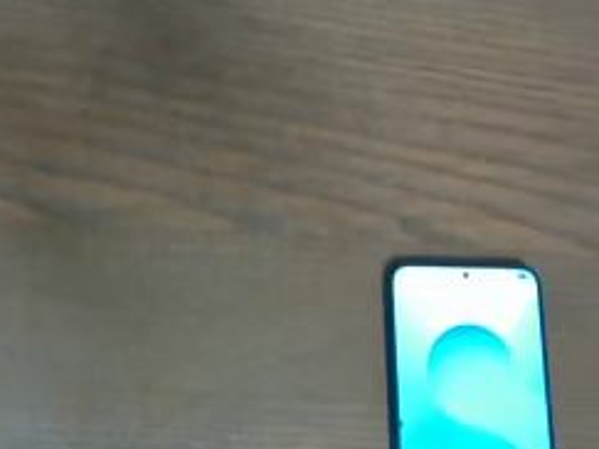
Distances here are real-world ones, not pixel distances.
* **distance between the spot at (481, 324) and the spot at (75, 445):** 191 millimeters
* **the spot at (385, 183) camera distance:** 394 millimeters
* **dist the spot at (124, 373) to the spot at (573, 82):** 274 millimeters
